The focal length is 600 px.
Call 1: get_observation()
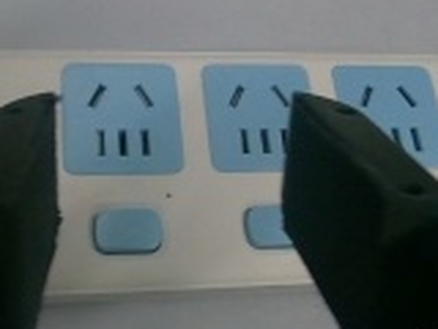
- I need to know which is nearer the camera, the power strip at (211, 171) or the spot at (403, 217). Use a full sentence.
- Between the power strip at (211, 171) and the spot at (403, 217), the lens is nearest to the spot at (403, 217).
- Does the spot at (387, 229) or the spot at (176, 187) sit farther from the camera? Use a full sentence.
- Of the spot at (387, 229) and the spot at (176, 187), the more distant from the viewpoint is the spot at (176, 187).
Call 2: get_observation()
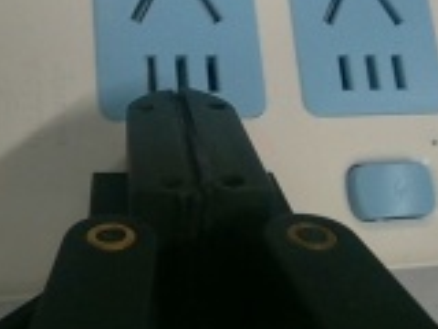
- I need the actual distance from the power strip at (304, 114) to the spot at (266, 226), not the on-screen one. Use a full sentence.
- Measured point to point, the power strip at (304, 114) and the spot at (266, 226) are 5.4 centimetres apart.
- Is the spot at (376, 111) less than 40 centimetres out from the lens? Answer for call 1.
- Yes
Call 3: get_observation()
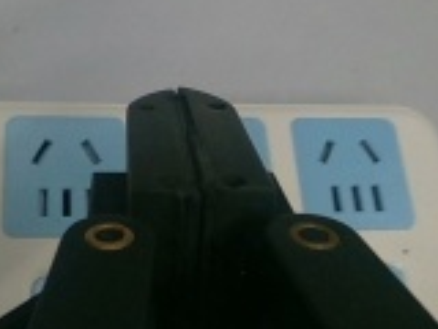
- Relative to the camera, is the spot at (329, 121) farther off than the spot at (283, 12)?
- No
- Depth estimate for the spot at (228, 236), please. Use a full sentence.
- The spot at (228, 236) appears at a camera distance of 8.2 centimetres.
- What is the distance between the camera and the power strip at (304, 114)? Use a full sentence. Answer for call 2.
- The z-distance from the camera to the power strip at (304, 114) is 12.6 centimetres.
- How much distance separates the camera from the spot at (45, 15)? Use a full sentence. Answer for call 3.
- Measured from the camera, the spot at (45, 15) is 20.6 centimetres away.
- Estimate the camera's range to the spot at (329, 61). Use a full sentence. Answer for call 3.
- The camera is separated from the spot at (329, 61) by 23.1 centimetres.
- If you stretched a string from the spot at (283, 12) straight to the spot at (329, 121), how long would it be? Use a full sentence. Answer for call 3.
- From the spot at (283, 12) to the spot at (329, 121) it is 6.3 centimetres.
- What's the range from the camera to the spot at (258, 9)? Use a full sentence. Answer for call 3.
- The spot at (258, 9) has a depth from the camera of 23.0 centimetres.
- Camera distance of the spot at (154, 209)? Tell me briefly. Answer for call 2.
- The scene depth at the spot at (154, 209) is 7.7 centimetres.
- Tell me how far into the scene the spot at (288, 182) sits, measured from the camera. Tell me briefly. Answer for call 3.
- The scene depth at the spot at (288, 182) is 17.9 centimetres.
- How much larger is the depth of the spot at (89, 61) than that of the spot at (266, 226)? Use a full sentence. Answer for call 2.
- The depth of the spot at (89, 61) exceeds that of the spot at (266, 226) by 3.6 centimetres.
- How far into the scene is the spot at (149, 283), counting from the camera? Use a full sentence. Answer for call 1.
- The spot at (149, 283) lies at roughly 16.0 centimetres from the camera.
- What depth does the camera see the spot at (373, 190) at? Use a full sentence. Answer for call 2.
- The range from the camera to the spot at (373, 190) is 12.8 centimetres.
